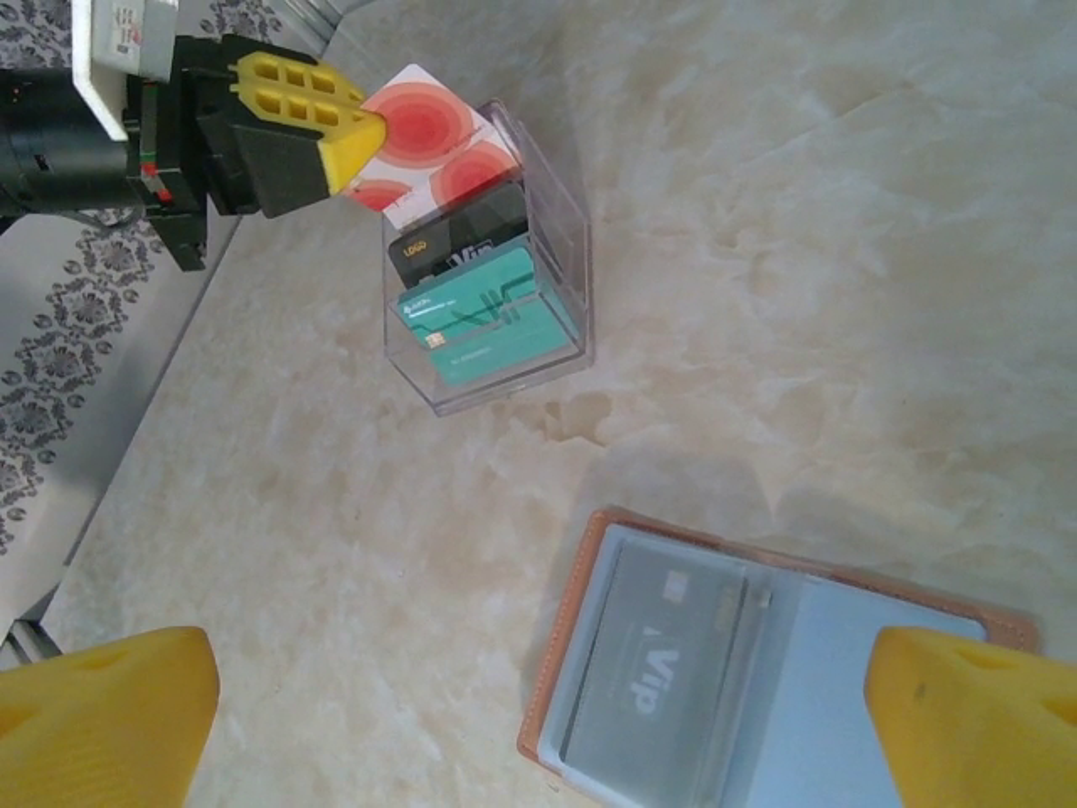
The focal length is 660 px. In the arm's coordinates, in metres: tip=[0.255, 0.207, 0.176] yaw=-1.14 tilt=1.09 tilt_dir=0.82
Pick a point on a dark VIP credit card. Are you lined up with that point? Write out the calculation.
Dark VIP credit card: pixel (488, 219)
Where the gripper would land if lowered straight down: (838, 724)
Offset right in the picture ≈ -0.106 m
Offset up in the picture ≈ 0.235 m
Picture right, in the arm's axes = (cos(yaw), sin(yaw)) = (cos(-1.14), sin(-1.14)) = (0.418, -0.909)
Picture up, in the arm's axes = (-sin(yaw), cos(yaw)) = (0.909, 0.418)
Move = offset right × picture right + offset up × picture up = -0.106 × (0.418, -0.909) + 0.235 × (0.909, 0.418) = (0.169, 0.195) m
New position = tip + move = (0.255, 0.207) + (0.169, 0.195) = (0.424, 0.402) m
Distance to move = √(0.169² + 0.195²) = 0.258 m
Lined up (within 0.02 m)? 0.258 ≥ 0.02, so no
